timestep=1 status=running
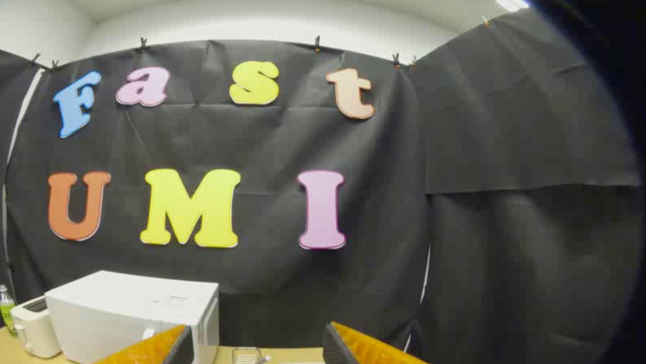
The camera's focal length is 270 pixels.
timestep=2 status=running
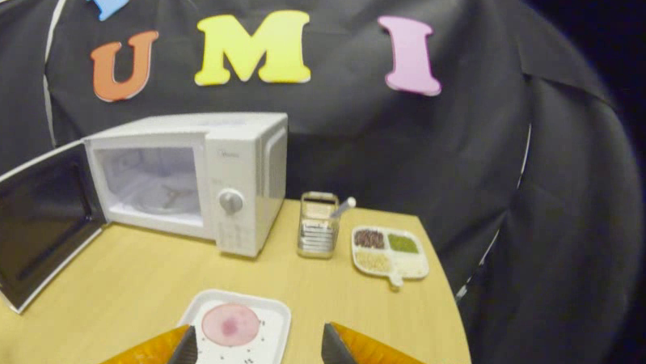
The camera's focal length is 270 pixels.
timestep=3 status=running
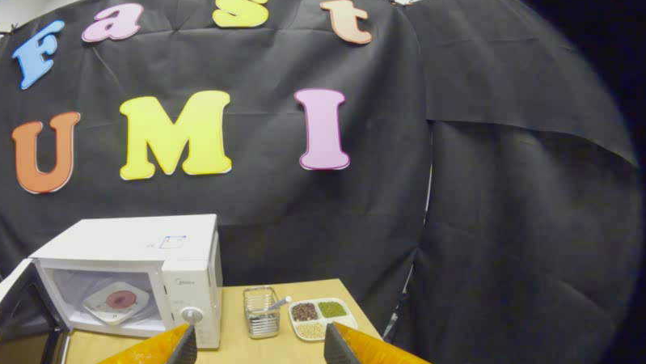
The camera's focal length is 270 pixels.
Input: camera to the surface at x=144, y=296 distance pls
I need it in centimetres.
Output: 45.8
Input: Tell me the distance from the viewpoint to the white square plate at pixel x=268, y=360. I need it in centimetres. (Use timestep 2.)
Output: 24.3
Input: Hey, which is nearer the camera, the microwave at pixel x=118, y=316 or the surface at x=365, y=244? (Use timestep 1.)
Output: microwave at pixel x=118, y=316
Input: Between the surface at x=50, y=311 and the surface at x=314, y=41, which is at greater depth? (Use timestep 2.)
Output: surface at x=314, y=41
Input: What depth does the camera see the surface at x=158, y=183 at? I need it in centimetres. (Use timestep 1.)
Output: 79.4
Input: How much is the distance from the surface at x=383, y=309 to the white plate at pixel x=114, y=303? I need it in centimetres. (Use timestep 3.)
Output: 111.9
